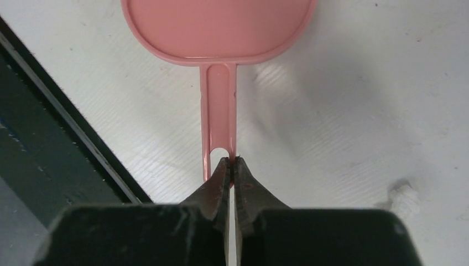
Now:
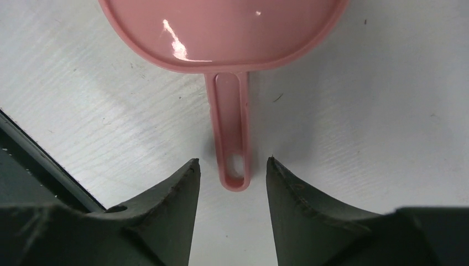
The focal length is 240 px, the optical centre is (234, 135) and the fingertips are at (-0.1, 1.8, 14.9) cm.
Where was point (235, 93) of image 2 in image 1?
[225, 84]
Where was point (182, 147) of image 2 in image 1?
[195, 124]
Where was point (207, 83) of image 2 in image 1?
[201, 74]
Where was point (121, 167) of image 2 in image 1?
[152, 145]
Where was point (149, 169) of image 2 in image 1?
[171, 146]
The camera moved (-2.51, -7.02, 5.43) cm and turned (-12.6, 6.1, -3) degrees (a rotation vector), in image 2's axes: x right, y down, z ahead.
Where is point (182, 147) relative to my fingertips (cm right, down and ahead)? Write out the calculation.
In image 1: (195, 124)
Lens distortion: small
Corrected for the turn = (195, 124) rotated by (12.6, -6.1, 3) degrees = (168, 66)
Parallax in y = 66 - 147 = -81 px
Pixels from centre = 66 - 135 = -69 px
Depth = (focal length * move down - pixels from centre * move ahead) / parallax = (240 * (-7.02) - (-69) * 5.43) / (-81) = (-1684.8 - (-374.67)) / (-81) = -1310.13 / (-81) = 16.2 cm
Right of the camera = (x - centre x) * depth / focal length = (182 - 234) * 16.2 / 240 = -3.5 cm
Down from the camera = (y - centre y) * depth / focal length = (147 - 135) * 16.2 / 240 = 0.8 cm
Offset = (right, down, depth) - fingertips = (-3.5, 0.8, 16.2) - (-0.1, 1.8, 14.9) = (-3.4, -1.0, 1.3) cm
If I closed now, would that point be between the fingertips? maybe
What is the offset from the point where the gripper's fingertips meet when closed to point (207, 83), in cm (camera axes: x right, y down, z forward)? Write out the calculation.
In image 1: (201, 74)
Lens distortion: small
Corrected for the turn = (201, 74) rotated by (12.6, -6.1, 3) degrees = (175, 9)
Parallax in y = 9 - 83 = -74 px
Pixels from centre = 9 - 135 = -126 px
Depth = (focal length * move down - pixels from centre * move ahead) / parallax = (240 * (-7.02) - (-126) * 5.43) / (-74) = (-1684.8 - (-684.18)) / (-74) = -1000.62 / (-74) = 13.5 cm
Right of the camera = (x - centre x) * depth / focal length = (207 - 234) * 13.5 / 240 = -1.5 cm
Down from the camera = (y - centre y) * depth / focal length = (83 - 135) * 13.5 / 240 = -2.9 cm
Offset = (right, down, depth) - fingertips = (-1.5, -2.9, 13.5) - (-0.1, 1.8, 14.9) = (-1.4, -4.7, -1.4) cm
If I closed now, would that point be between the fingertips? no
